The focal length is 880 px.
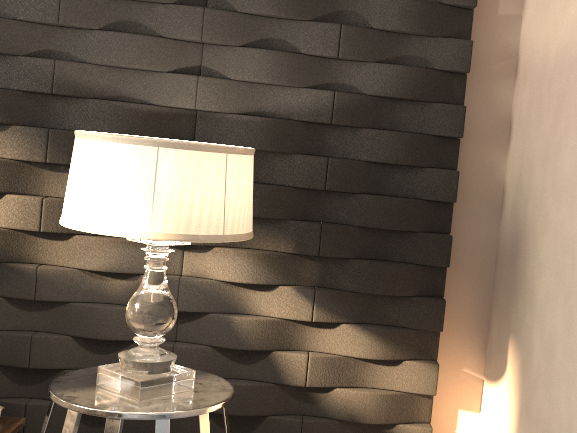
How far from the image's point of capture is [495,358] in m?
2.61

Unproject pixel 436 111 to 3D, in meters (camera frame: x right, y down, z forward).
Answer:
(0.45, -0.32, 2.63)

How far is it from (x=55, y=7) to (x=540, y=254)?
1532mm

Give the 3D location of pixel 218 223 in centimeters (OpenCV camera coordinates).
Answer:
(-16, 2, 212)

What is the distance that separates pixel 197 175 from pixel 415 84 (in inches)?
33.3

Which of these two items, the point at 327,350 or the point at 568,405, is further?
the point at 327,350

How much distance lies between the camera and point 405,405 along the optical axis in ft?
8.90

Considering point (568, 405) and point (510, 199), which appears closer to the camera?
point (568, 405)

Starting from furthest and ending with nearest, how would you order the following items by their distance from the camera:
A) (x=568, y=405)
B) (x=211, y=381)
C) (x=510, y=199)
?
(x=510, y=199), (x=211, y=381), (x=568, y=405)

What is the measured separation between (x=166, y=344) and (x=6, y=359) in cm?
45

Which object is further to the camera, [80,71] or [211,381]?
[80,71]

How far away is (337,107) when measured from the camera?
262 centimetres

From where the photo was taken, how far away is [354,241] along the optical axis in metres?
2.67

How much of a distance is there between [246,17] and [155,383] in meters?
1.09

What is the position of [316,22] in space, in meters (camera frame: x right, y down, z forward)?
(0.08, -0.58, 2.62)

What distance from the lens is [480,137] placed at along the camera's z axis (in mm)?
2710

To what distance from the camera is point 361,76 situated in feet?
8.67

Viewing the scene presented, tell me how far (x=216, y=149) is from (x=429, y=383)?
107cm

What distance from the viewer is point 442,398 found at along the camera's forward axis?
2.78 metres

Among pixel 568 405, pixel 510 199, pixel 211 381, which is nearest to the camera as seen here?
pixel 568 405

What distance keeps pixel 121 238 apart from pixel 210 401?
67cm

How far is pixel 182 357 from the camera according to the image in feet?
8.85

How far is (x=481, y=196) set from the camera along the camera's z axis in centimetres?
273
